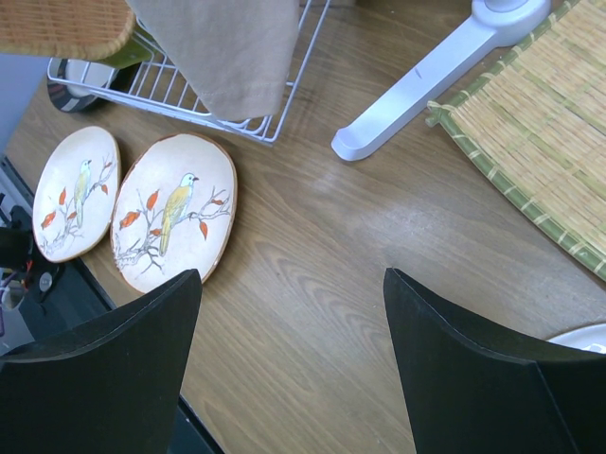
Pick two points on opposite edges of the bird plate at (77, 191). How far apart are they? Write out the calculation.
Physical size ≈ 19.8 cm
Edges: (59, 261), (92, 127)
Size in the image = √((92 − 59)² + (261 − 127)²) = 138 px
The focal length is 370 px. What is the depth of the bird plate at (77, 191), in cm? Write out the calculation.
Depth = focal length × physical size ÷ size in the image = 370 × 19.8 ÷ 138 = 53.1 cm
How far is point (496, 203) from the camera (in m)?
0.295
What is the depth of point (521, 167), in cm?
28.3
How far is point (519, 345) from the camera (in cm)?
7.2
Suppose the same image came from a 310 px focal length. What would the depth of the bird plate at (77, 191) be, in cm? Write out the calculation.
Depth = focal length × physical size ÷ size in the image = 310 × 19.8 ÷ 138 = 44.5 cm
